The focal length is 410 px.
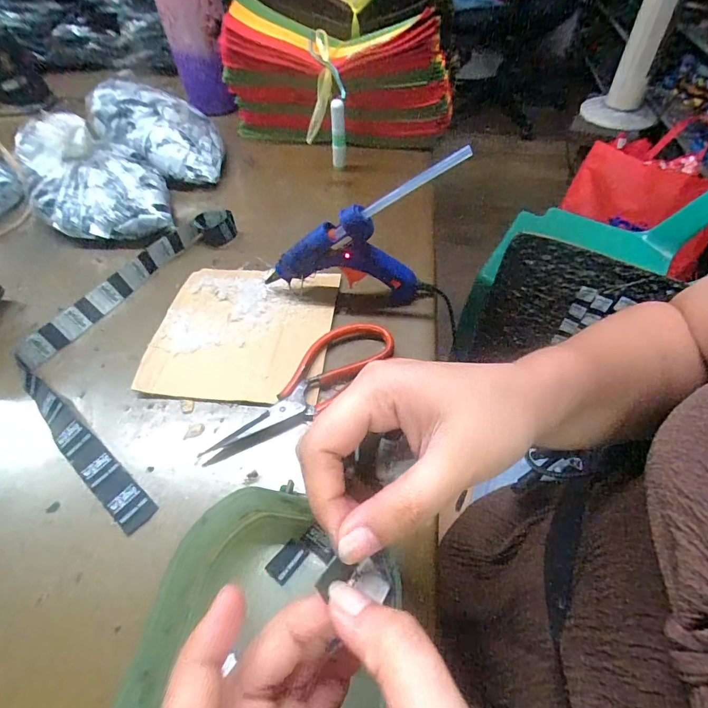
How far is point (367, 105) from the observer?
552 millimetres

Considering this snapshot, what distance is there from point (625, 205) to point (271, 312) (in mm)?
1362

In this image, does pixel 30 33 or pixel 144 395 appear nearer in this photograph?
pixel 144 395

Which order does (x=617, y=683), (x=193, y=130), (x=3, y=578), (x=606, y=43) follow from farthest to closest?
(x=606, y=43), (x=193, y=130), (x=3, y=578), (x=617, y=683)

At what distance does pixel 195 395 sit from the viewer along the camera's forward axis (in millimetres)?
347

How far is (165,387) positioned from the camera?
1.150ft

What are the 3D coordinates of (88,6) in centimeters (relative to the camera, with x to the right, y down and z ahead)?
(-45.7, -60.0, 71.9)

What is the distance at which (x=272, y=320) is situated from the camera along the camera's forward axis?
39.3 cm

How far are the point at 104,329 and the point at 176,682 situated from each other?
0.36 meters

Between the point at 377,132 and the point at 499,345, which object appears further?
the point at 499,345

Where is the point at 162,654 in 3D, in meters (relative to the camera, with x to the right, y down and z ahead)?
(-0.103, 0.161, 0.226)

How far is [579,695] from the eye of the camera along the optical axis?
0.22 metres

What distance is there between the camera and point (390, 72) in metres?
0.51

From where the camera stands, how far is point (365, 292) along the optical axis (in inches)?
16.56

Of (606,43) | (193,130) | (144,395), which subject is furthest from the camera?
(606,43)

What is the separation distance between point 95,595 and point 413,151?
0.61 metres

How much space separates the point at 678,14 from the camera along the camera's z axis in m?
1.42

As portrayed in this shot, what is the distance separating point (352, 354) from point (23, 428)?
0.27m

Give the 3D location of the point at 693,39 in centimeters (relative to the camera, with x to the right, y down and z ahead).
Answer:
(118.9, -110.1, 139.0)

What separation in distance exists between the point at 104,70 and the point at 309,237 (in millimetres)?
765

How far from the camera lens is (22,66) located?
2.185 ft

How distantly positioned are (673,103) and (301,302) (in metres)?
1.89

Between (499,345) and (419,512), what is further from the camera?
(499,345)
